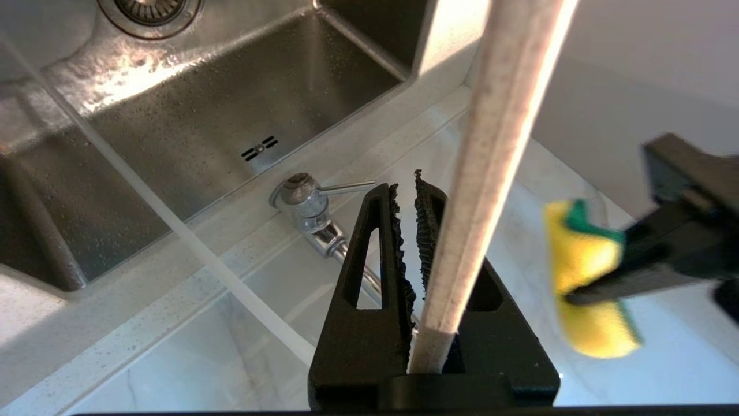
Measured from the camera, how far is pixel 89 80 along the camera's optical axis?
45.1cm

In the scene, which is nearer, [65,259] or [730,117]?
[65,259]

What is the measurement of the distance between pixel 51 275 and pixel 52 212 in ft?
0.299

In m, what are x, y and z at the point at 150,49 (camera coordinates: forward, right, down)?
(0.478, -0.285, -0.209)

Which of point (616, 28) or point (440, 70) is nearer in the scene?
point (616, 28)

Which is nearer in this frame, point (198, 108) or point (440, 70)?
point (198, 108)

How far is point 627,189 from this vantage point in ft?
2.106

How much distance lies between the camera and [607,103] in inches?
22.97

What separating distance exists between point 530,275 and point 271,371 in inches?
16.25

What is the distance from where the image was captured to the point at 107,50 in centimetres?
44.4

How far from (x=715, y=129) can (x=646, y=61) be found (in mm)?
130

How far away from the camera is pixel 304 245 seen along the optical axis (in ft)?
1.909

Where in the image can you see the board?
[496, 173]

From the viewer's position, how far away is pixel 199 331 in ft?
1.609

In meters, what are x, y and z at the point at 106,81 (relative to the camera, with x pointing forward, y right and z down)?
(0.466, -0.333, -0.164)

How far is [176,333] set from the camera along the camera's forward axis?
0.483m

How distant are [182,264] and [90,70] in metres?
0.261

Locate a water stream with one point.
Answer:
(184, 233)

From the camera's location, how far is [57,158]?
44.3 centimetres
